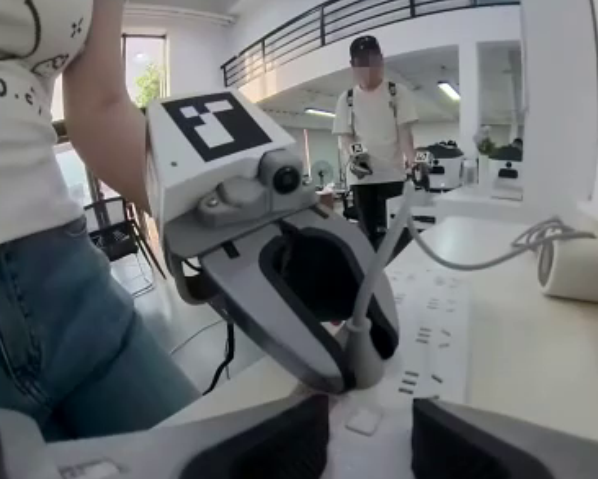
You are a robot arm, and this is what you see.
By my estimate, the hair dryer @ (589, 268) is 134 mm from the camera.
The camera's distance to the point at (474, 273) comes out to 254 mm.
By my estimate, the point at (512, 175) is 1577 mm from the camera.
The hair dryer @ (589, 268) lies at a distance from the point at (234, 223) of about 318 mm.
The point at (234, 223) is at a depth of 146 mm.
The distance between the lens and the point at (174, 342) is 1720 mm.
The distance from the point at (286, 363) to the point at (474, 273) is 266 mm.
Between the point at (286, 363) and the point at (432, 282), the one closer to the camera is the point at (286, 363).
